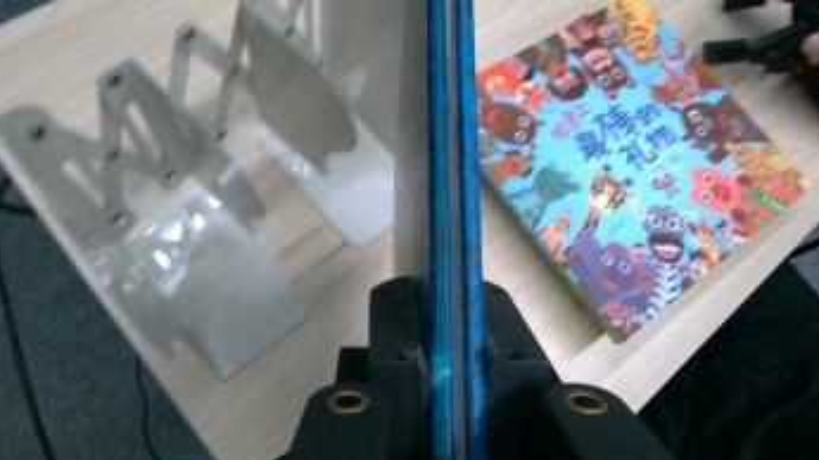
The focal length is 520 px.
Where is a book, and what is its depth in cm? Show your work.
Location: (639, 174)
Endpoints: (534, 46), (716, 268)
Span in the image = sqrt((716 - 534)^2 + (268 - 46)^2) = 287 px
Actual span: about 25.5 cm
Depth = focal length * actual span / span in the image = 520 * 25.5 / 287 = 46.2 cm
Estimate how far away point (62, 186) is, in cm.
30.9
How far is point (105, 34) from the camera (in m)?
0.457
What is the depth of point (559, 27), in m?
0.529
